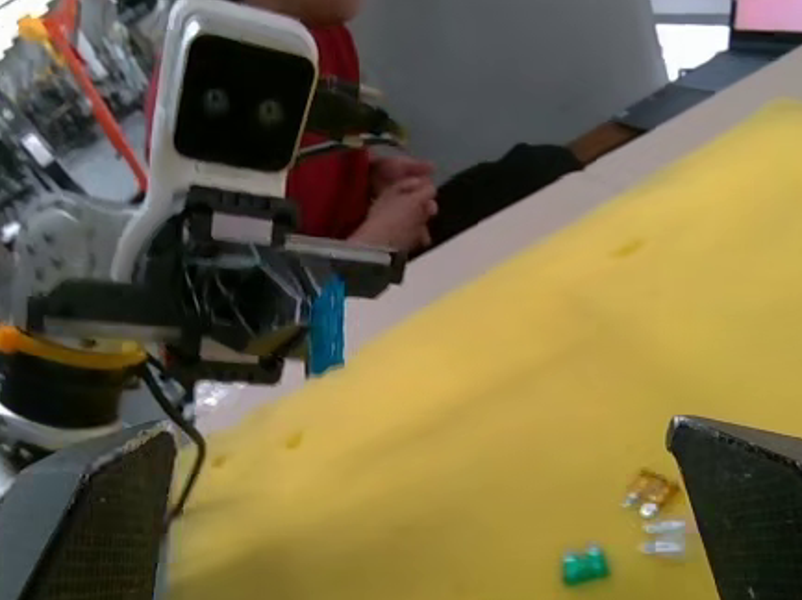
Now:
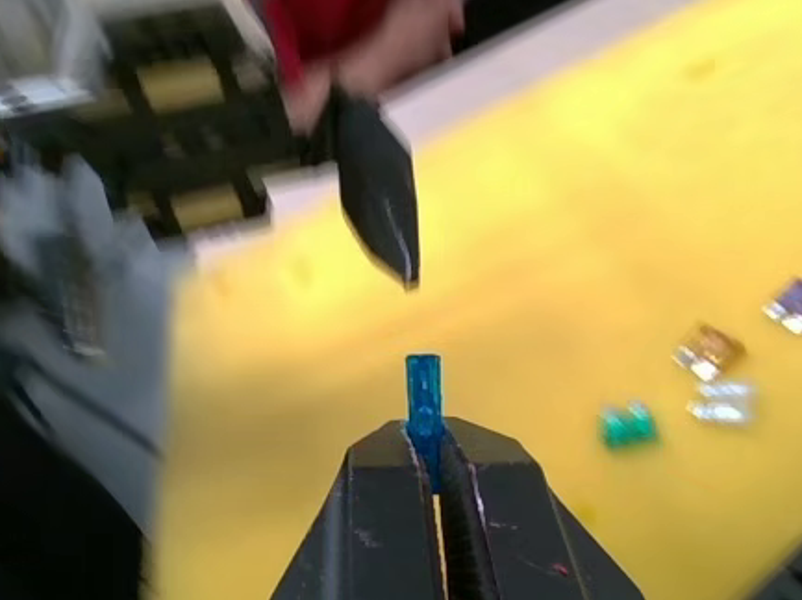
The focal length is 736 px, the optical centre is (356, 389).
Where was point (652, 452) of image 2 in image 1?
[605, 585]
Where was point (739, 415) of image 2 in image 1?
[676, 547]
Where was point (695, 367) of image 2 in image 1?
[638, 506]
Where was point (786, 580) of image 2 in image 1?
out of view
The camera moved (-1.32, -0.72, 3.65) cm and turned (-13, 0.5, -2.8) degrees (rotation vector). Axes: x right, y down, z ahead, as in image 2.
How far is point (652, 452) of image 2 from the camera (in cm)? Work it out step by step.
In image 1: (605, 585)
Lens distortion: small
With the camera's turn undone = (605, 585) rotated by (13, -0.5, 2.8) degrees = (584, 425)
Shift in x = 584 - 652 = -68 px
Pixels from centre = 584 - 356 = 228 px
Depth = (focal length × move right - pixels from centre × move ahead) / shift = (736 × (-1.32) - 228 × 3.65) / (-68) = (-971.52 - 832.2) / (-68) = -1803.72 / (-68) = 26.5 cm
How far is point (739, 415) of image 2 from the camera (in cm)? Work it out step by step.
In image 1: (676, 547)
Lens distortion: small
With the camera's turn undone = (676, 547) rotated by (13, -0.5, 2.8) degrees = (657, 392)
Shift in x = 657 - 739 = -82 px
Pixels from centre = 657 - 356 = 301 px
Depth = (focal length × move right - pixels from centre × move ahead) / shift = (736 × (-1.32) - 301 × 3.65) / (-82) = (-971.52 - 1098.65) / (-82) = -2070.17 / (-82) = 25.2 cm
